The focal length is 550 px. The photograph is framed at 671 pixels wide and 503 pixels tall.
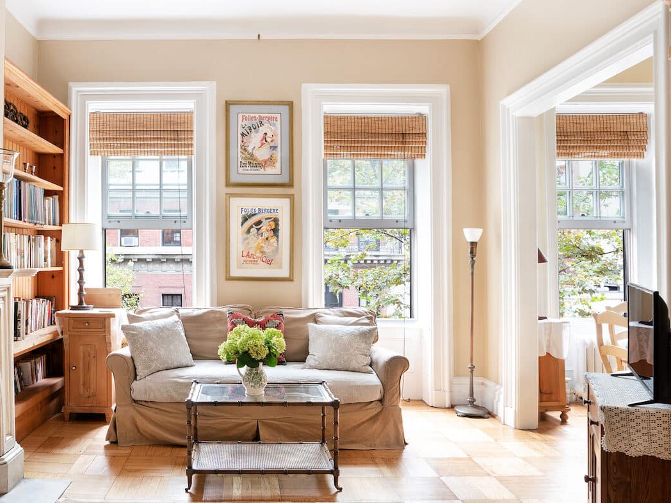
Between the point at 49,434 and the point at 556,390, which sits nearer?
the point at 49,434

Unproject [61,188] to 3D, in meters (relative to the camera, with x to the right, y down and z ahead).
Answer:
(-2.22, -0.51, 4.18)

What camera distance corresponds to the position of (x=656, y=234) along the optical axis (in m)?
2.98

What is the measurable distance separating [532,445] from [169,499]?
8.06ft

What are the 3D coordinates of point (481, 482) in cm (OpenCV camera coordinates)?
(78, 128, 323)

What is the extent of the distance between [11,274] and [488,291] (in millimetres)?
3638

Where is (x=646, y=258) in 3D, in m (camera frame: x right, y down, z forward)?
(2.87, 0.07, 5.80)

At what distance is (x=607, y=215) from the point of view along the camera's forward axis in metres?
5.82

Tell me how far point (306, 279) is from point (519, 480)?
6.96ft

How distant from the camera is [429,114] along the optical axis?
194 inches

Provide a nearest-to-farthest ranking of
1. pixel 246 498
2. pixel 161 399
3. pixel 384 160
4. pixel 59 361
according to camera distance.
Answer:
pixel 246 498
pixel 161 399
pixel 59 361
pixel 384 160

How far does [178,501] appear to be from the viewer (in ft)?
8.88

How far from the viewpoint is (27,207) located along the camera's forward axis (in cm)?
371

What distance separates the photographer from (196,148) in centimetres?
454

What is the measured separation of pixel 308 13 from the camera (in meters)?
4.49

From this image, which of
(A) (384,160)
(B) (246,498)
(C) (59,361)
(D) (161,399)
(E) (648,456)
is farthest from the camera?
(A) (384,160)

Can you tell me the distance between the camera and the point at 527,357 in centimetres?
434

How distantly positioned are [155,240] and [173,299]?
54 cm

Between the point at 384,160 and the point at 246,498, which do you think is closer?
the point at 246,498

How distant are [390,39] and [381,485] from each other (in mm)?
3524

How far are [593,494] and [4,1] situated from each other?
385 centimetres

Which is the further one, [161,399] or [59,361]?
[59,361]

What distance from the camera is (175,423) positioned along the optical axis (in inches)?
138
